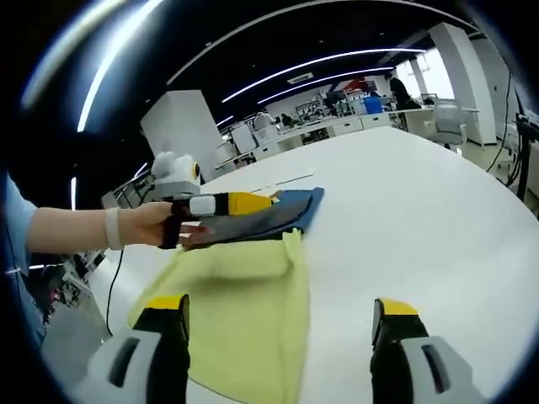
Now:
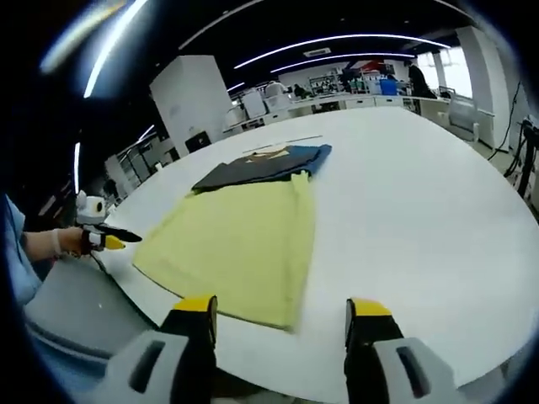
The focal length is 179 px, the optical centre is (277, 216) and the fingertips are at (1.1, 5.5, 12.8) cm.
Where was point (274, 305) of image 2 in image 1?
[271, 387]
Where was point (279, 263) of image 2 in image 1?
[273, 339]
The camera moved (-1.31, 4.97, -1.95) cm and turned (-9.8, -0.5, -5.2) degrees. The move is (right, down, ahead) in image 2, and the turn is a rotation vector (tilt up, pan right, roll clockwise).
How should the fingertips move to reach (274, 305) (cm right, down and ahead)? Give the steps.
Match in image 1: (271, 387)
Lens distortion: too large to triangulate
Depth by eye ≈ 13.5 cm
Right of the camera ≈ -0.2 cm
Down from the camera ≈ 7.5 cm
From the fingertips = (right, down, depth) − fingertips = (-0.2, 7.5, 13.5) − (1.1, 5.5, 12.8) = (-1.3, 2.0, 0.7) cm
If I closed now, would that point be between the fingertips? no
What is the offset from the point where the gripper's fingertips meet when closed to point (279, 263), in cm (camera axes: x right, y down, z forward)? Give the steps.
Match in image 1: (273, 339)
Lens distortion: too large to triangulate
Depth by eye ≈ 17.0 cm
Right of the camera ≈ 0.1 cm
Down from the camera ≈ 4.7 cm
From the fingertips = (right, down, depth) − fingertips = (0.1, 4.7, 17.0) − (1.1, 5.5, 12.8) = (-1.0, -0.8, 4.2) cm
If I closed now, would that point be between the fingertips? no
